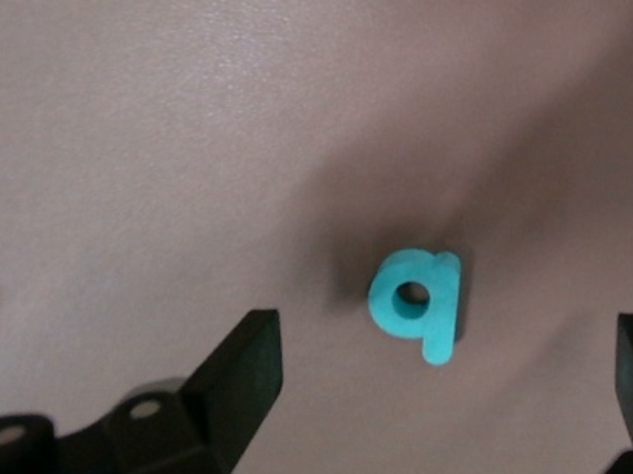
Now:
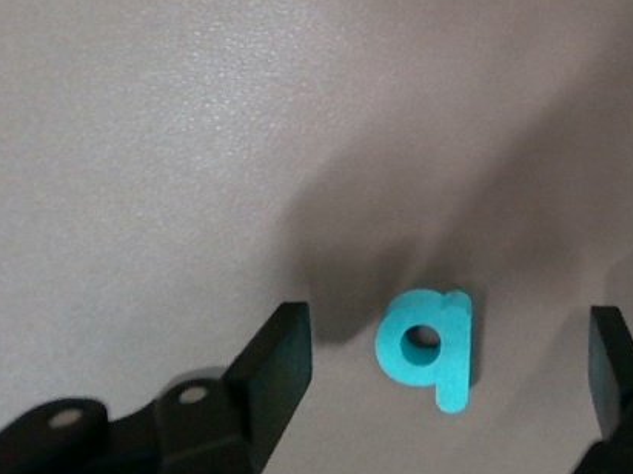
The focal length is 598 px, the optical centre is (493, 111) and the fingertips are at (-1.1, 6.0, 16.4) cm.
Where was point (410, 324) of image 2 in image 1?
[402, 280]
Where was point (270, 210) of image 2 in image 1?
[275, 167]
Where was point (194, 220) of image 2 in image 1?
[203, 173]
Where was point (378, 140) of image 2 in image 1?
[381, 107]
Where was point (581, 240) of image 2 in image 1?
[576, 215]
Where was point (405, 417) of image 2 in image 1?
[393, 367]
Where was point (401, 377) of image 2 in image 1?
[391, 329]
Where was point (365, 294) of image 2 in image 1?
[362, 251]
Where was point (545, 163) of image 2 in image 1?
[543, 140]
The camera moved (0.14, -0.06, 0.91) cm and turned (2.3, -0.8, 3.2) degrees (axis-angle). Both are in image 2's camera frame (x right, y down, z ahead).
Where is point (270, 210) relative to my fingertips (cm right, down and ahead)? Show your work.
Match in image 1: (275, 167)
Lens distortion: small
Corrected for the turn = (275, 167) rotated by (-2.3, 0.8, -3.2) degrees = (287, 203)
Parallax in x = 287 - 270 = 17 px
Pixels from centre = 287 - 493 = -206 px
Depth = (focal length · move right - pixels from centre · move ahead) / parallax = (598 · 0.14 - (-206) · 0.91) / 17 = (83.72 - (-187.46)) / 17 = 271.18 / 17 = 16.0 cm
Right of the camera = (x - centre x) · depth / focal length = (270 - 493) · 16.0 / 598 = -6.0 cm
Down from the camera = (y - centre y) · depth / focal length = (210 - 111) · 16.0 / 598 = 2.6 cm
From the fingertips = (right, down, depth) - fingertips = (-6.0, 2.6, 16.0) - (-1.1, 6.0, 16.4) = (-4.9, -3.4, -0.4) cm
Between the fingers? no
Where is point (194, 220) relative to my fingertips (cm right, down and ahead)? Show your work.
Match in image 1: (203, 173)
Lens distortion: small
Corrected for the turn = (203, 173) rotated by (-2.3, 0.8, -3.2) degrees = (216, 213)
Parallax in x = 216 - 194 = 22 px
Pixels from centre = 216 - 493 = -277 px
Depth = (focal length · move right - pixels from centre · move ahead) / parallax = (598 · 0.14 - (-277) · 0.91) / 22 = (83.72 - (-252.07)) / 22 = 335.79 / 22 = 15.3 cm
Right of the camera = (x - centre x) · depth / focal length = (194 - 493) · 15.3 / 598 = -7.6 cm
Down from the camera = (y - centre y) · depth / focal length = (220 - 111) · 15.3 / 598 = 2.8 cm
From the fingertips = (right, down, depth) - fingertips = (-7.6, 2.8, 15.3) - (-1.1, 6.0, 16.4) = (-6.5, -3.2, -1.1) cm
Between the fingers? no
